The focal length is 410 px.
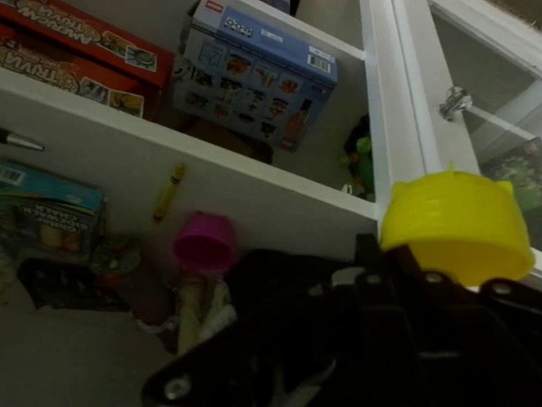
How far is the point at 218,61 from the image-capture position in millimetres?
550

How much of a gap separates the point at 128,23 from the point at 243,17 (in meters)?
0.16

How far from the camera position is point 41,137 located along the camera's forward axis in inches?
13.97

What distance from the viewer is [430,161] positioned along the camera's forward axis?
1.296 ft

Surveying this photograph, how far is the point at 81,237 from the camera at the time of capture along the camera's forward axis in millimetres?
399

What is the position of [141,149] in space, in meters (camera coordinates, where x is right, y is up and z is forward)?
(-0.107, 0.045, 0.358)

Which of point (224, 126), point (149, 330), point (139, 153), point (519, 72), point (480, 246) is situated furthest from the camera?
point (519, 72)

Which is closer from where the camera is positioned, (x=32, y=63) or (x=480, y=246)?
(x=480, y=246)

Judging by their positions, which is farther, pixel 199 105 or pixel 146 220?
pixel 199 105

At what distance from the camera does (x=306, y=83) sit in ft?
1.84

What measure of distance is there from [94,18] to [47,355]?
1.480ft

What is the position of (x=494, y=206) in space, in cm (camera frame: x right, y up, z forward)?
(8.5, -0.1, 15.1)

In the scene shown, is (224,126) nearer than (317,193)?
No

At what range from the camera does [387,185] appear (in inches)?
14.85

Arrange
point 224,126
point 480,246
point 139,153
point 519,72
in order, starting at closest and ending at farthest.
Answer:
point 480,246, point 139,153, point 224,126, point 519,72

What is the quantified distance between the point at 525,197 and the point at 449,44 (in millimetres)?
382

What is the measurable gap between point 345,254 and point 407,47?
0.970ft

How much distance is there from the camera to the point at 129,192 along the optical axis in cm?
39.4

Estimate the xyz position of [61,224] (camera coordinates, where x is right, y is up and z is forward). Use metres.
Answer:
(-0.185, -0.018, 0.386)

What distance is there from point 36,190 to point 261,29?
1.132 ft

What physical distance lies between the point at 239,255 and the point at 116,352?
10.76 inches

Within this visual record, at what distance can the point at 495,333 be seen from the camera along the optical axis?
0.09m

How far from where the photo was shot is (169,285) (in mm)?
493
